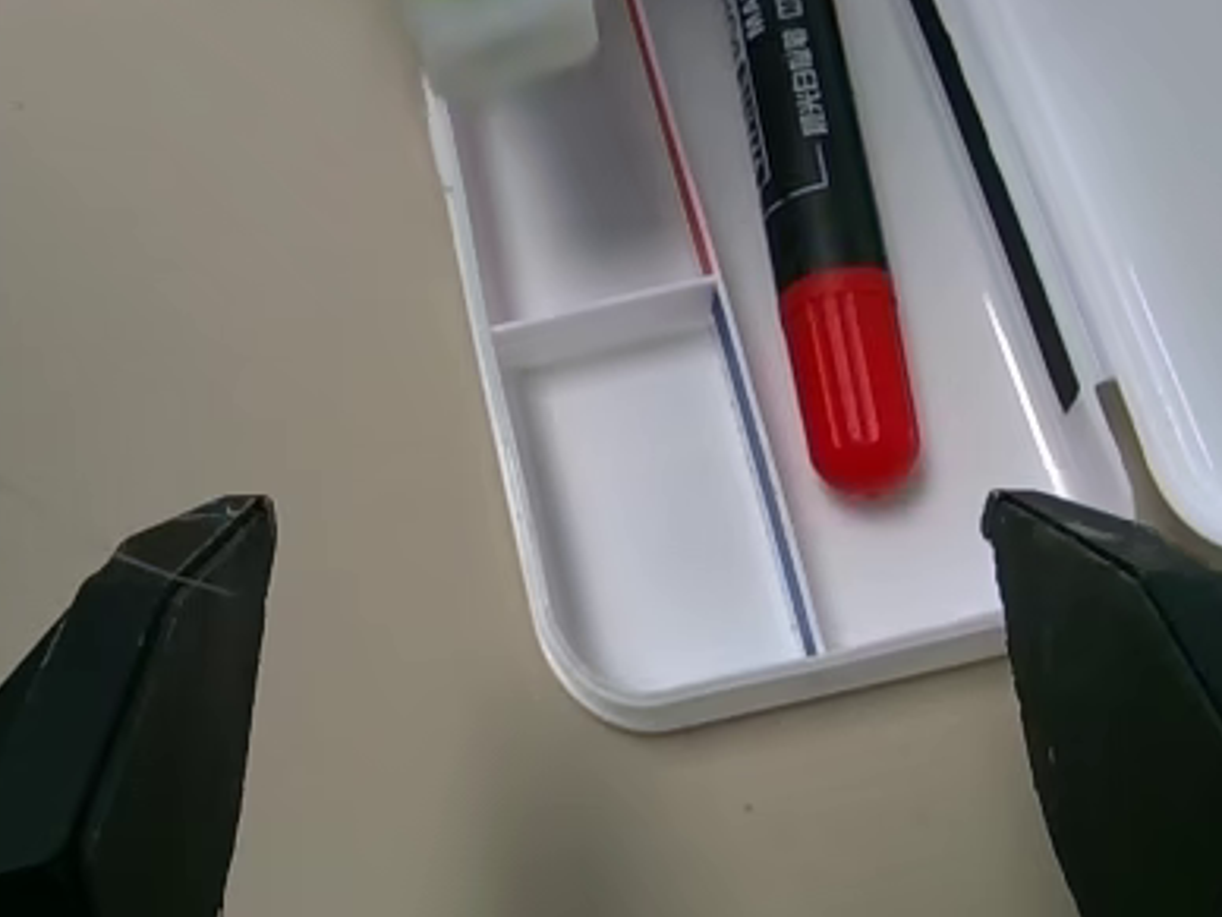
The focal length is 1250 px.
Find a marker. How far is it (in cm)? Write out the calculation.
Pixel: (804, 140)
Opposite edges: (755, 166), (858, 147)
Apparent size = sqrt((858 - 755)^2 + (166 - 147)^2) = 105 px
True size ≈ 1.6 cm
Distance from the camera = focal length * true size / apparent size = 1250 * 1.6 / 105 = 19.0 cm
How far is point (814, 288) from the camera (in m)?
0.189
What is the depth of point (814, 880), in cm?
17.3
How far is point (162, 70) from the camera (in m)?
0.234
